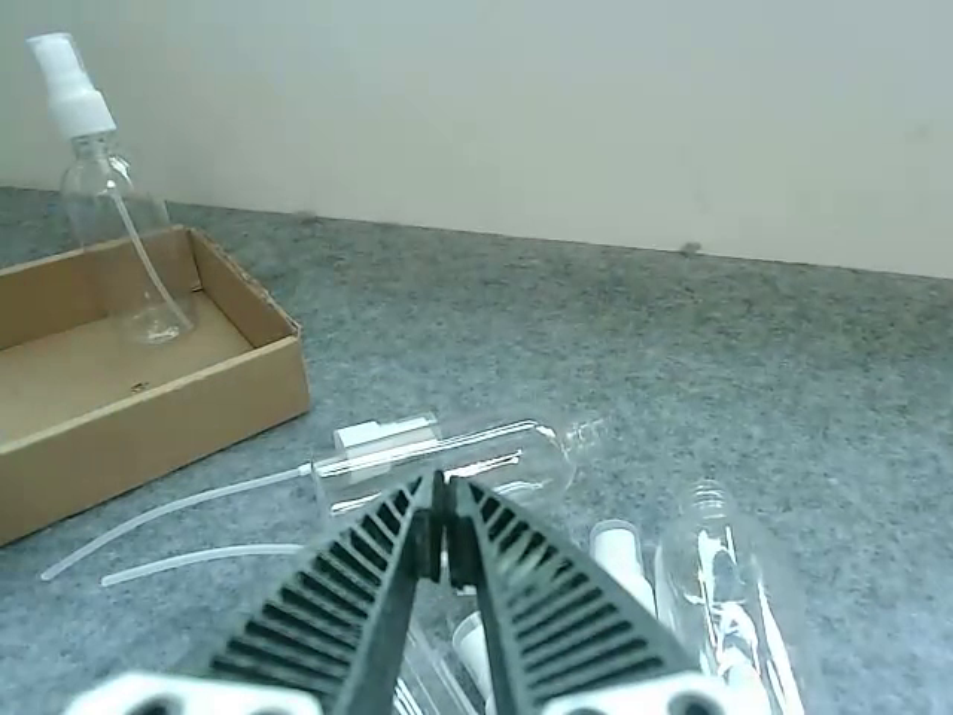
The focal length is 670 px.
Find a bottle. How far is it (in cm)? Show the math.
Pixel: (143, 271)
Edges: (47, 35), (170, 339)
Apparent size = √((170 - 47)² + (339 - 35)²) = 328 px
Real size ≈ 14.9 cm
Distance = focal length × real size / apparent size = 670 × 14.9 / 328 = 30.4 cm
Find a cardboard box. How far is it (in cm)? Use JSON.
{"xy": [104, 413], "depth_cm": 24.9}
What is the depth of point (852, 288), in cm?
39.5
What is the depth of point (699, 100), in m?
0.384
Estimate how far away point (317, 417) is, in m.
0.310
